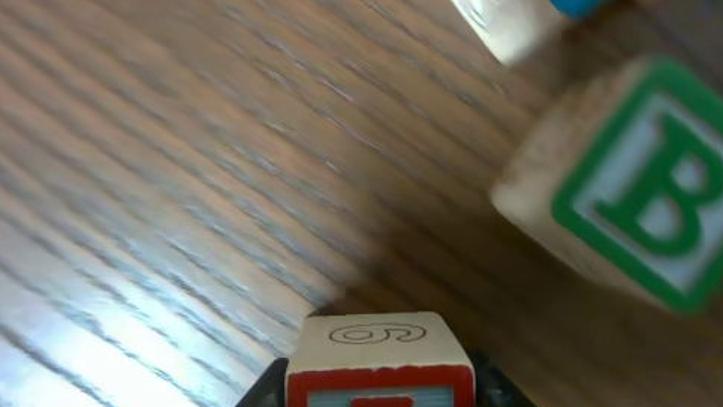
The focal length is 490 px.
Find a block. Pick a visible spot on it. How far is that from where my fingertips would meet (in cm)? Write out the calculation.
Where the fingertips would meet: at (364, 396), depth ≈ 9.5 cm
Block: at (380, 383), depth ≈ 7.5 cm
Ahead = object depth − fingertip depth = 7.5 − 9.5 = -2.0 cm
Right of the fingertips ≈ 0.3 cm
Down from the fingertips ≈ -0.9 cm
Total distance = √(ahead² + right² + down²) = √((-2.0)² + 0.3² + (-0.9)²) = 2.2 cm
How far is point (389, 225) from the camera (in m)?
0.10
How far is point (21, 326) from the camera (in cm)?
10.3
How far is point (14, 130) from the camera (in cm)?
10.0
